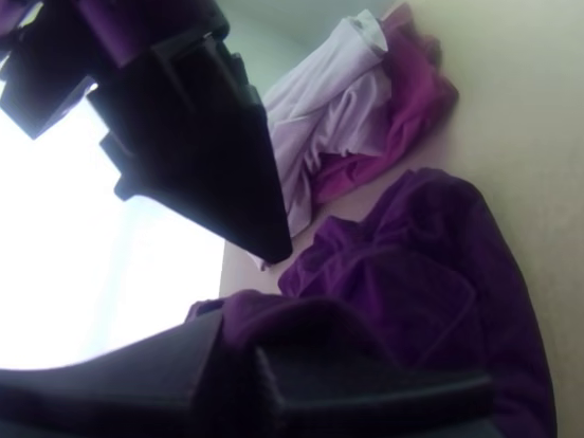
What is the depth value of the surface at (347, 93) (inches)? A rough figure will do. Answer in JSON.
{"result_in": 11}
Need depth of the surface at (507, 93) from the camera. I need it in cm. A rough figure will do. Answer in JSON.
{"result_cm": 21}
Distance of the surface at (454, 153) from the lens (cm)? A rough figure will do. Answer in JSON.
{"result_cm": 24}
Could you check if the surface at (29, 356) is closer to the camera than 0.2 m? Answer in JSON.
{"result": false}
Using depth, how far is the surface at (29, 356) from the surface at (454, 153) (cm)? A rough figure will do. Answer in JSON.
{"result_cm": 64}
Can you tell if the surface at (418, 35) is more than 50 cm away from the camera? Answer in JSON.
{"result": false}
